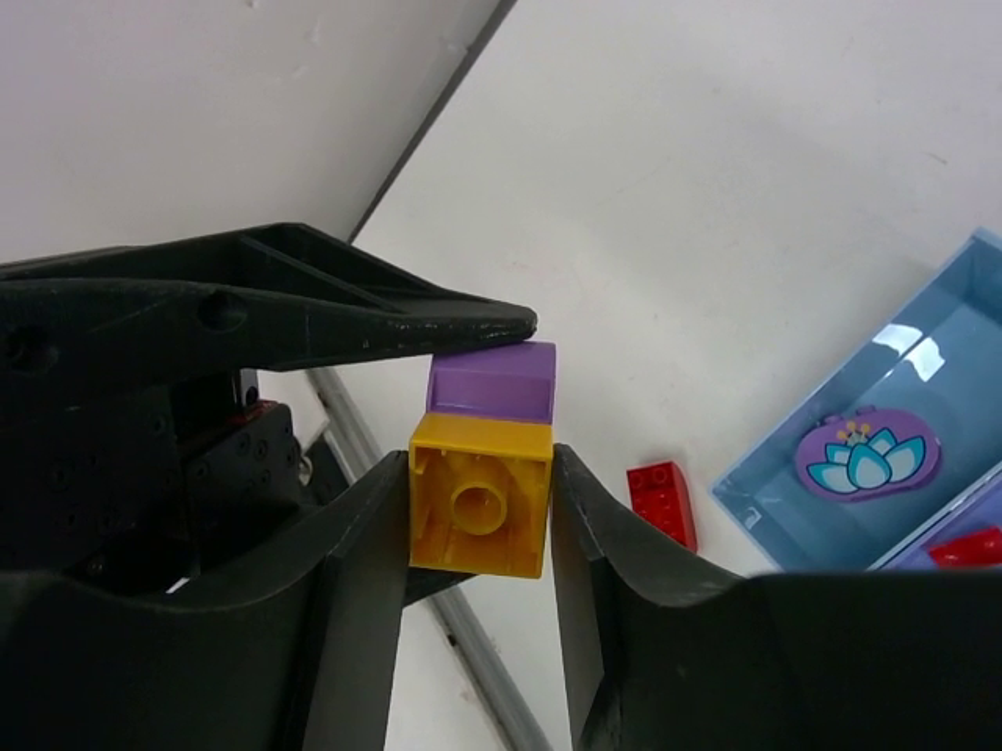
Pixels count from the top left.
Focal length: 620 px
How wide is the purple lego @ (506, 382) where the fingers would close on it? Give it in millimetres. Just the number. 18
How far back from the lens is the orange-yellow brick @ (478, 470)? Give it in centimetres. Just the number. 14.0
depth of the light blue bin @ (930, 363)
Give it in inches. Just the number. 12.6
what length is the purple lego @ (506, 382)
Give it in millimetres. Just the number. 31
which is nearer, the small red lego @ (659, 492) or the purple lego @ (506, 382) purple lego
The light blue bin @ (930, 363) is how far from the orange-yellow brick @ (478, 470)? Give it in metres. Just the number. 0.291
